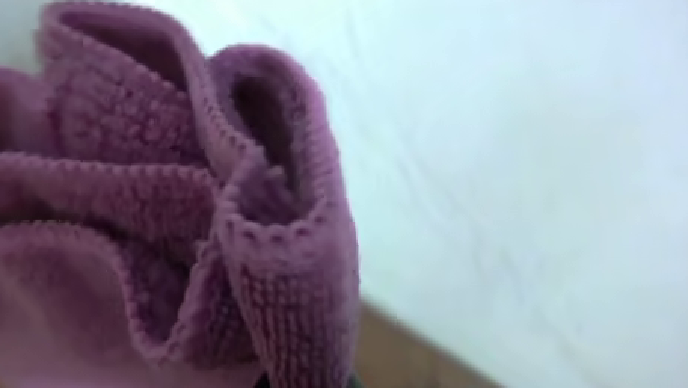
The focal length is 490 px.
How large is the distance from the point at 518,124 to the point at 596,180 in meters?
0.108

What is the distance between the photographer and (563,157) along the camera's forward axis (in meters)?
0.414

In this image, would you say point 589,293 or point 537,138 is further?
point 589,293

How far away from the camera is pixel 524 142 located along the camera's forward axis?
40.1 centimetres

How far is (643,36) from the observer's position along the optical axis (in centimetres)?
32.5

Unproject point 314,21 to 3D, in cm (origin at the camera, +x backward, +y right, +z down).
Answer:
(-30.8, -1.9, -10.8)

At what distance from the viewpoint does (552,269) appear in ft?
1.835

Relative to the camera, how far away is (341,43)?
0.321 m

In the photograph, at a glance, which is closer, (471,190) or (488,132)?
(488,132)

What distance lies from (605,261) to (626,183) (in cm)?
13.7

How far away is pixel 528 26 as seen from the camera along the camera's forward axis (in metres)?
0.317

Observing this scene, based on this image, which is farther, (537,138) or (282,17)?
(537,138)

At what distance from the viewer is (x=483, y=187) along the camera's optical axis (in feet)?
1.465

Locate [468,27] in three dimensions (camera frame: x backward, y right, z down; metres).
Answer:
(-0.317, 0.077, -0.104)

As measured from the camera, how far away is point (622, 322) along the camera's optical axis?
0.668 metres

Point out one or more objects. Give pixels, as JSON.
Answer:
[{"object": "cloth", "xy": [144, 219]}]

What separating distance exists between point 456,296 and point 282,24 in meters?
0.426

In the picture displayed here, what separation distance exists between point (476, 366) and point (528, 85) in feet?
1.864
